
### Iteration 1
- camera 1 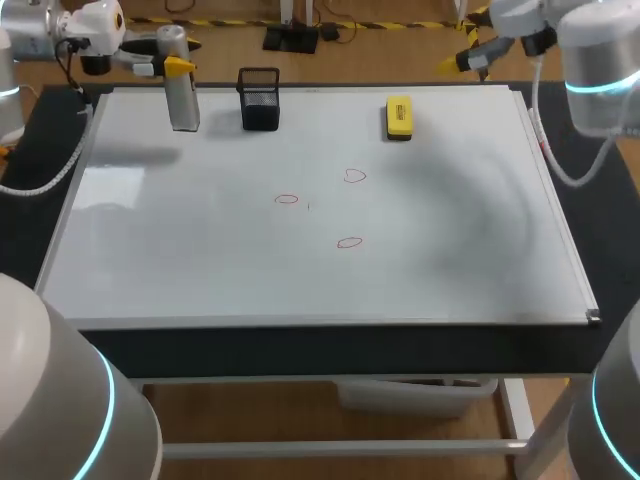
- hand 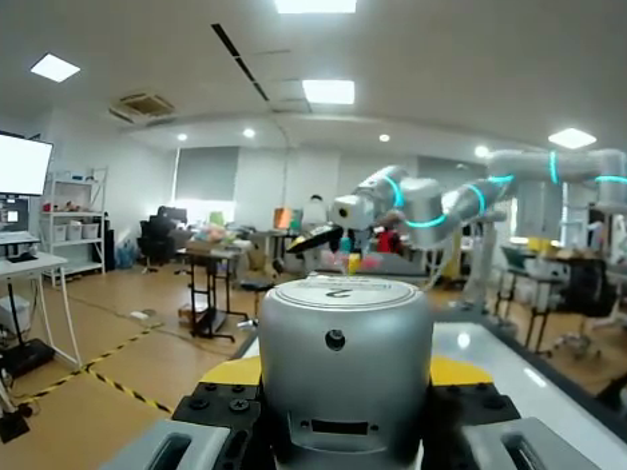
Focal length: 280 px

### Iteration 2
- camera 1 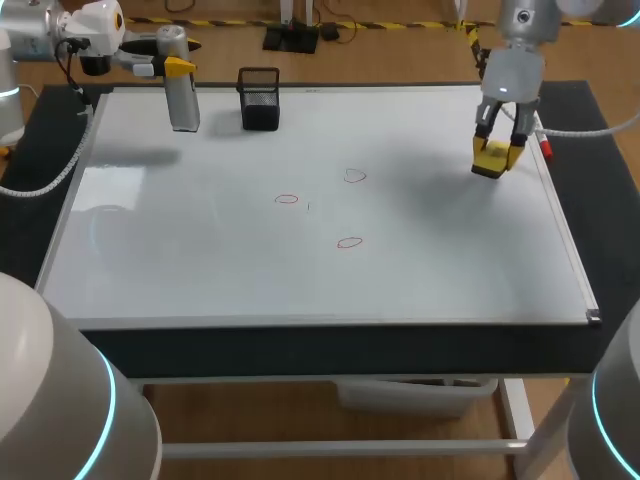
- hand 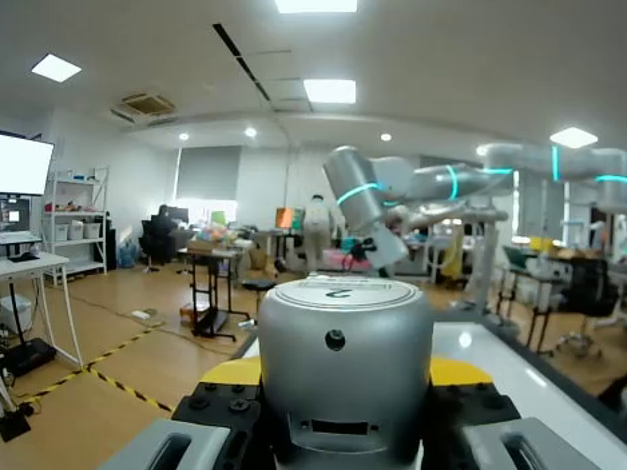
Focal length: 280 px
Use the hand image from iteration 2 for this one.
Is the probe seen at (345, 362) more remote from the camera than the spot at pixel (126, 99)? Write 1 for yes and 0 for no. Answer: 0
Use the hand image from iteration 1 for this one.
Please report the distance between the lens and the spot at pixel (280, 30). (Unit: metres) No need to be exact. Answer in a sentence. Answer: In camera coordinates, the spot at pixel (280, 30) has a depth of 1.9 meters.
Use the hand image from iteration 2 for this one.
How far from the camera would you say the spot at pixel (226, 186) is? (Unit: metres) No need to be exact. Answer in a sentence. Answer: The spot at pixel (226, 186) has a depth from the camera of 5.1 meters.
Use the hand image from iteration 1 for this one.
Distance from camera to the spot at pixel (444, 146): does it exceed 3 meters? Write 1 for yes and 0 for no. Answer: 1
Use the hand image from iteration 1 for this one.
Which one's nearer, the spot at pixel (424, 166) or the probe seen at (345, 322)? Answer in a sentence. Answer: In the comparison between the spot at pixel (424, 166) and the probe seen at (345, 322), the closer to the camera is the probe seen at (345, 322).
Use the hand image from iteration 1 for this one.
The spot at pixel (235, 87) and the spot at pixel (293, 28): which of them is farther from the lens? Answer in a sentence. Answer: Of the pair the spot at pixel (235, 87) and the spot at pixel (293, 28), the one farther out is the spot at pixel (235, 87).
